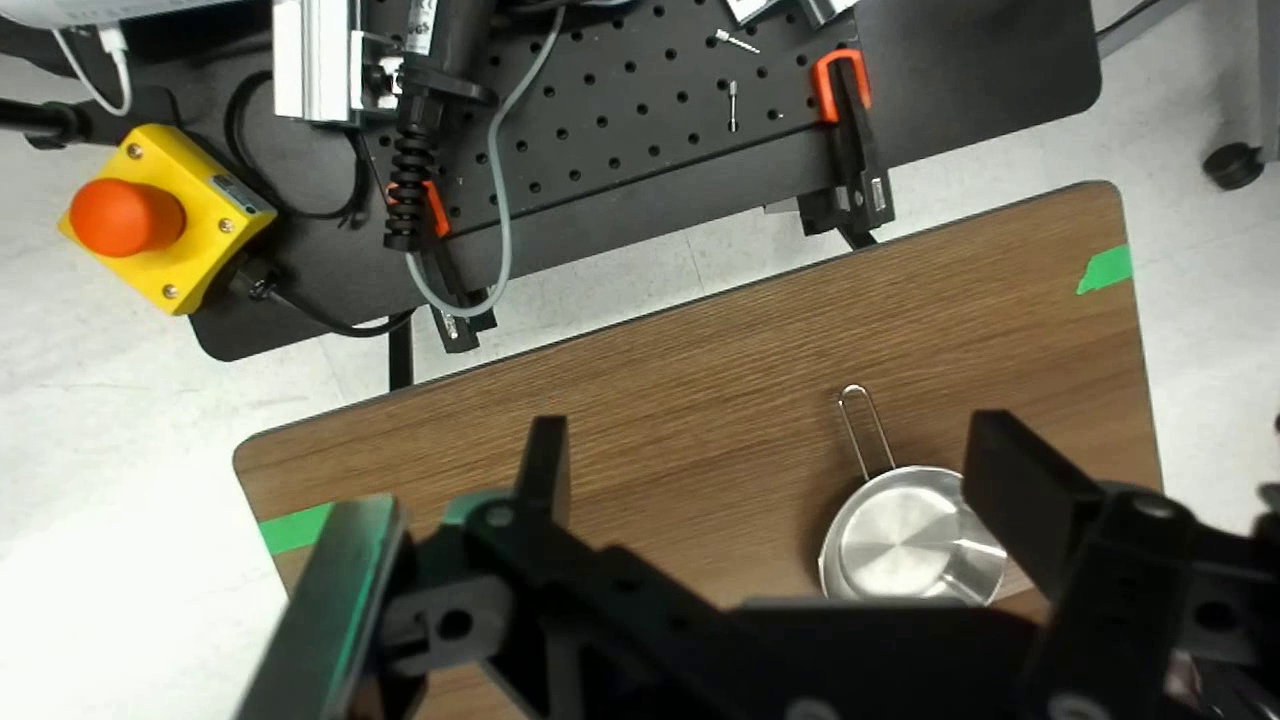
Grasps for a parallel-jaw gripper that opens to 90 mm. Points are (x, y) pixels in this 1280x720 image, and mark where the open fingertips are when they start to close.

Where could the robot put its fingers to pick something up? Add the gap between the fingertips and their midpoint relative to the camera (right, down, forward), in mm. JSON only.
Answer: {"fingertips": [[963, 599], [1003, 550]], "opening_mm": 49, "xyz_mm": [256, 160, 551]}

